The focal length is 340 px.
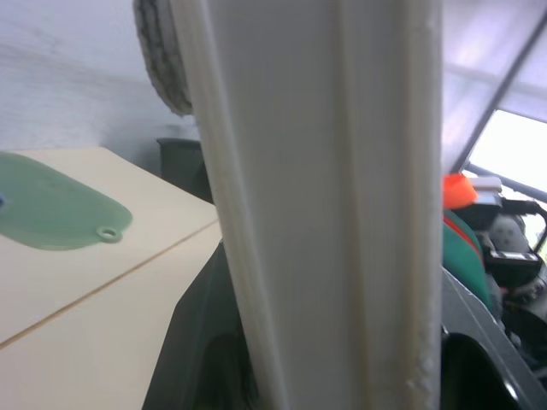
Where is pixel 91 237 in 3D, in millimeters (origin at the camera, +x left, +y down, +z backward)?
(244, 41, -449)

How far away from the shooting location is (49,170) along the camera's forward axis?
21.59 inches

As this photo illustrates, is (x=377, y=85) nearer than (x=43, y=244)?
Yes

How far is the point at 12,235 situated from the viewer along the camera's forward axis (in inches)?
15.29

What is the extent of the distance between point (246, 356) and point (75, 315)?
1.138 ft

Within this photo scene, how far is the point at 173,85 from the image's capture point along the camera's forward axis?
6.3cm

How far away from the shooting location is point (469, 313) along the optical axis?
0.222 feet

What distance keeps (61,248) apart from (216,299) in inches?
16.58

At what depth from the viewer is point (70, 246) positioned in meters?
0.41

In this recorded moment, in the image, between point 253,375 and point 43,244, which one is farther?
point 43,244

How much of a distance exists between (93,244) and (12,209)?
0.11m

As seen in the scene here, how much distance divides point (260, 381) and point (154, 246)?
466mm

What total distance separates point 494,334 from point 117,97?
34.98 inches

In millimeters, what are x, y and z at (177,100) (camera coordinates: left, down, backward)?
(19, -20, -65)

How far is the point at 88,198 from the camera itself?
52.3 cm

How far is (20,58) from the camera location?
0.57 meters

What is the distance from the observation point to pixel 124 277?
412mm

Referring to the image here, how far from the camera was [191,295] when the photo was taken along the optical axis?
0.227 ft

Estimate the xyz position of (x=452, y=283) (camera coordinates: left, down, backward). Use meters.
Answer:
(-0.040, 0.017, -0.074)

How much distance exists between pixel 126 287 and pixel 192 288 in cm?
37.4
